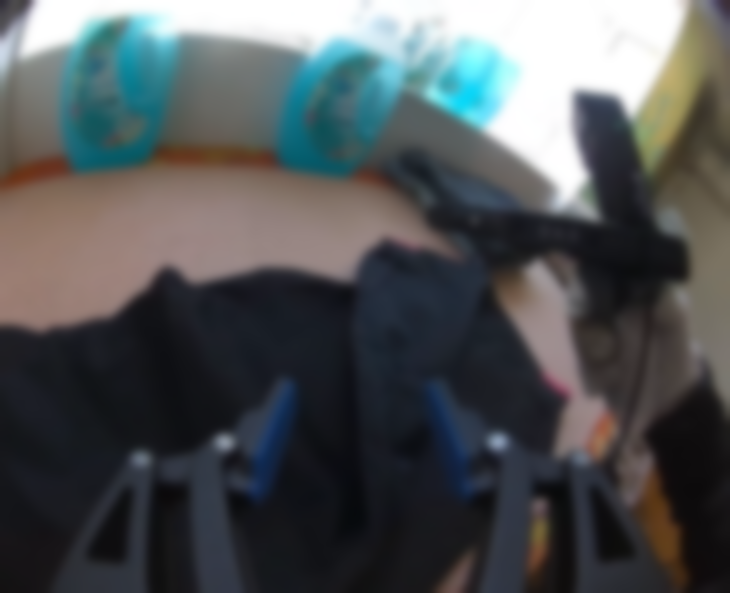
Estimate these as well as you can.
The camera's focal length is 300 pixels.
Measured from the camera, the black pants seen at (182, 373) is 14 centimetres away.
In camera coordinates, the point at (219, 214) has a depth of 29 centimetres.
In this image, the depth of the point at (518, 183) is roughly 77 centimetres.
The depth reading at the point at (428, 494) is 17 centimetres.
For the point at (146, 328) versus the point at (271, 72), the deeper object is the point at (271, 72).
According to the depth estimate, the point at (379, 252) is 32 centimetres from the camera.
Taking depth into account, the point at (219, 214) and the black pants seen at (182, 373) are 20 centimetres apart.
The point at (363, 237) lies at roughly 37 centimetres from the camera.
